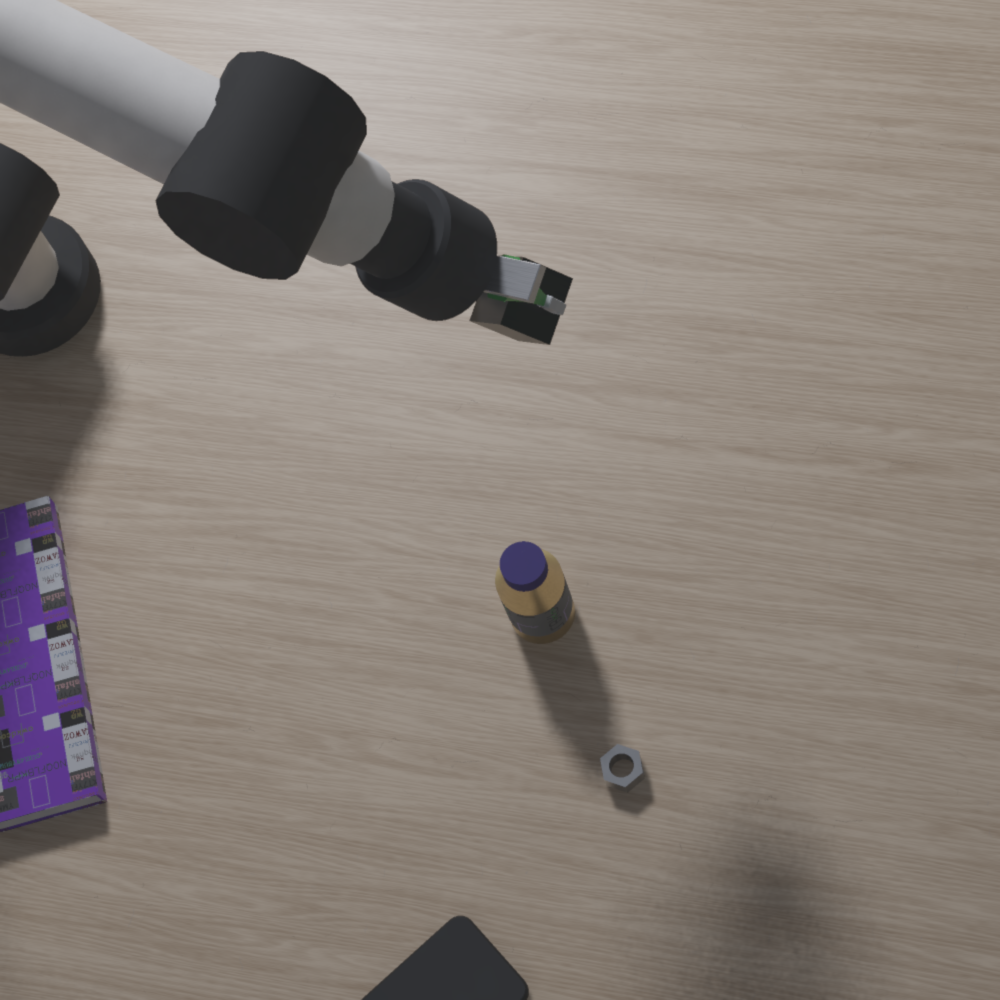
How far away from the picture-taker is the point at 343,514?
63.50 inches

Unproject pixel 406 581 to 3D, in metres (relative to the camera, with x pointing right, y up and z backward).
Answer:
(-0.064, -0.056, -1.584)

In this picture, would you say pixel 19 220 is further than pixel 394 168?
No

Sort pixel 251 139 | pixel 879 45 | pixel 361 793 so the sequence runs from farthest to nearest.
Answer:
pixel 879 45 → pixel 361 793 → pixel 251 139

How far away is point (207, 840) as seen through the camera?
153.2 centimetres

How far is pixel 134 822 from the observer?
5.071 feet

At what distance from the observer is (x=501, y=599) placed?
59.08 inches

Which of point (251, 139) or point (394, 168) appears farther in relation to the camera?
point (394, 168)

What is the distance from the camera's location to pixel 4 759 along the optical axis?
155.8 cm

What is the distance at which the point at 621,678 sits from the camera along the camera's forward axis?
1.531 meters

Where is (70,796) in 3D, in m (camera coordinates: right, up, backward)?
(-0.287, -0.198, -1.540)

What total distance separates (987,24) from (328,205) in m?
0.692

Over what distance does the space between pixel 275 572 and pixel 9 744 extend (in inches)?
8.46

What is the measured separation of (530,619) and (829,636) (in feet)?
0.651

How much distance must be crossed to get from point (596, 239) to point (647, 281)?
0.052 m

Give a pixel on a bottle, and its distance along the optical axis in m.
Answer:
[534,593], 1.484 m

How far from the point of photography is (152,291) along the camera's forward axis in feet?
5.617

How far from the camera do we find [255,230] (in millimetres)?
1164
